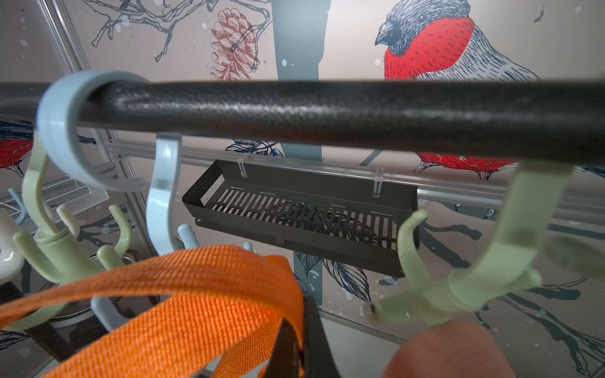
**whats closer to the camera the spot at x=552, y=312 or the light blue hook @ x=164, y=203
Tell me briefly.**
The light blue hook @ x=164, y=203 sits closer.

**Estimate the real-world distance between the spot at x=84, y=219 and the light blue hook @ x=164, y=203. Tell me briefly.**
approx 760 mm

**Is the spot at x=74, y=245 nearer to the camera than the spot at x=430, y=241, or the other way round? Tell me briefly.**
The nearer one is the spot at x=74, y=245.

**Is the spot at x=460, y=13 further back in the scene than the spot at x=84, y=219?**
no

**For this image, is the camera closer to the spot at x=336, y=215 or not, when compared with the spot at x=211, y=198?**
yes

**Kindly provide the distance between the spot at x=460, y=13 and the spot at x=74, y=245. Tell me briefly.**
Around 475 mm, point to point.

